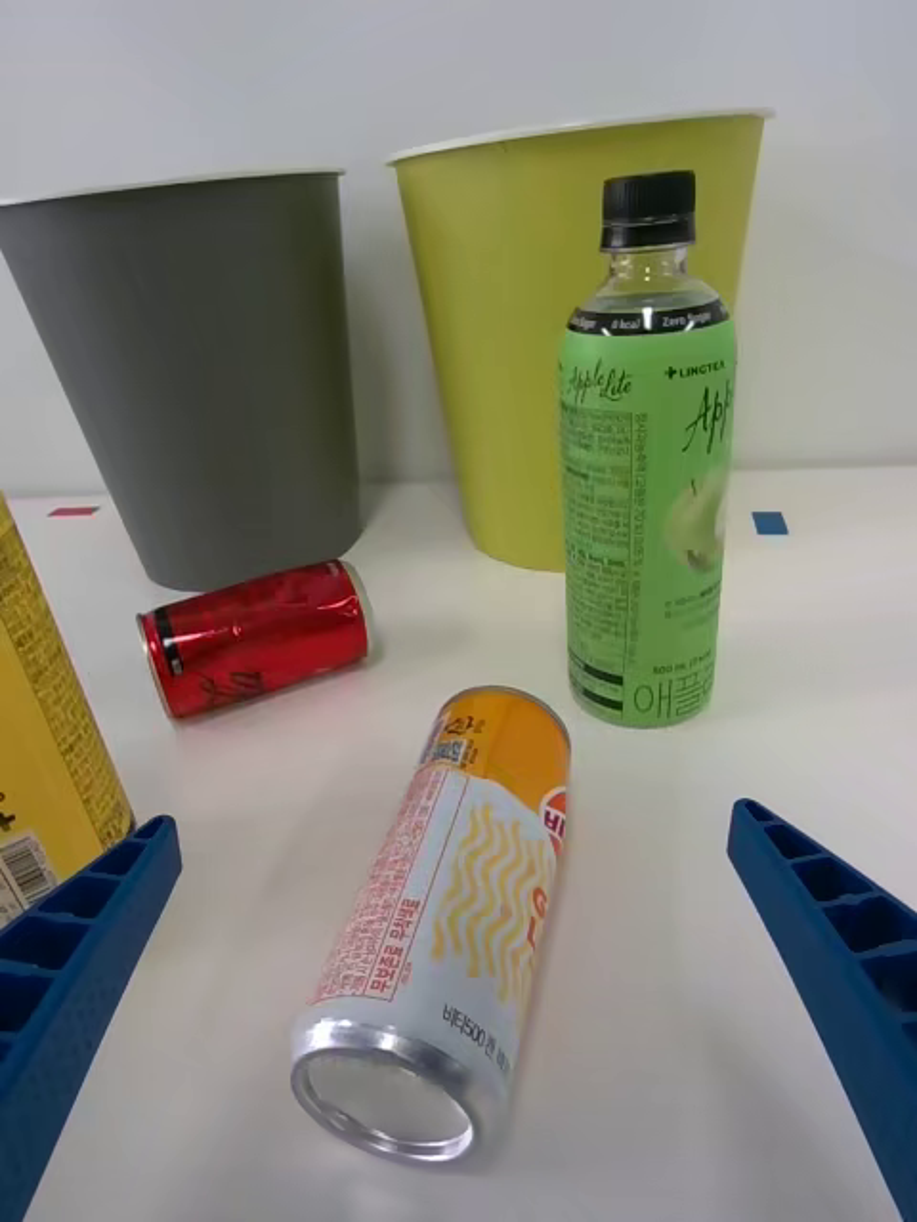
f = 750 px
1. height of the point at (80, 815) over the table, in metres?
0.050 m
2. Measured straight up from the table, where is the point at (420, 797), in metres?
0.052 m
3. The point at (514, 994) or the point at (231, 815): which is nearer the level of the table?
the point at (231, 815)
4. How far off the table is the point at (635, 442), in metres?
0.126 m
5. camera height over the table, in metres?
0.206 m
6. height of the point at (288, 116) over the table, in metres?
0.267 m
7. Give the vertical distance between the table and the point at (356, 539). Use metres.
0.000 m
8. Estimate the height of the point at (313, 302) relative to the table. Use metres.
0.162 m
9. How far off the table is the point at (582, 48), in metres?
0.280 m
